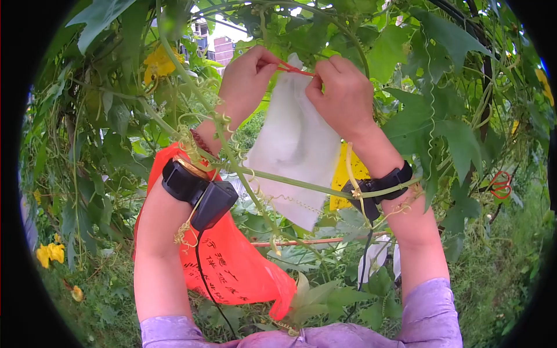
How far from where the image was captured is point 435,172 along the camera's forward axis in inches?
7.08

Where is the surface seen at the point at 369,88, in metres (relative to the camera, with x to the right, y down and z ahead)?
(0.096, -0.099, 0.186)

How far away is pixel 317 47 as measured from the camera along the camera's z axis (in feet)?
0.798

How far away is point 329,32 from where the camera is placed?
0.788 ft

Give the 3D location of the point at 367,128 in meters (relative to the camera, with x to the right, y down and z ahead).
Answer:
(0.093, -0.051, 0.200)

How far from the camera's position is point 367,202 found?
0.228m

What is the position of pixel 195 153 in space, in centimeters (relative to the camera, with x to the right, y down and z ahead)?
(-8.3, -1.5, 14.0)

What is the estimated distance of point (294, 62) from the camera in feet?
0.722

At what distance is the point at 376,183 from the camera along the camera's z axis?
0.225m

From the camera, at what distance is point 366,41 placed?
0.836 feet

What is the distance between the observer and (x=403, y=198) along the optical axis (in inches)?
7.98

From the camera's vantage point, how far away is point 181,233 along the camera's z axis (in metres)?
0.177
